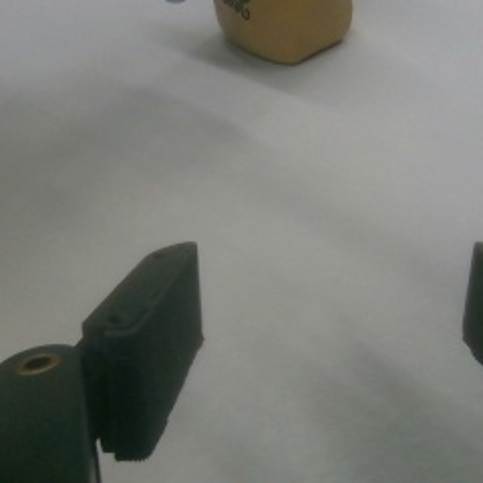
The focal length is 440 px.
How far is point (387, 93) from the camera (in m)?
0.23
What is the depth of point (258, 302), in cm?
15.1
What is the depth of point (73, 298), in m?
0.16
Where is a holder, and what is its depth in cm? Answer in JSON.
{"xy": [286, 27], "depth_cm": 23.3}
